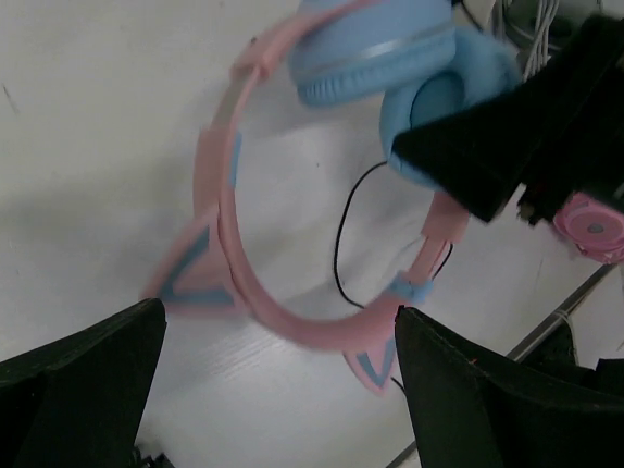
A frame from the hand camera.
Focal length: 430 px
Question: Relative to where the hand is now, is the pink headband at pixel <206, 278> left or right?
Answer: left

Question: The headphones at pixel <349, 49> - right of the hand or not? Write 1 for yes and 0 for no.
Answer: 1

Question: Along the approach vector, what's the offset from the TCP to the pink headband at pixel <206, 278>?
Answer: 4.1 centimeters

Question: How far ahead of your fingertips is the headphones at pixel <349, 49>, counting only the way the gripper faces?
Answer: 12.2 centimeters

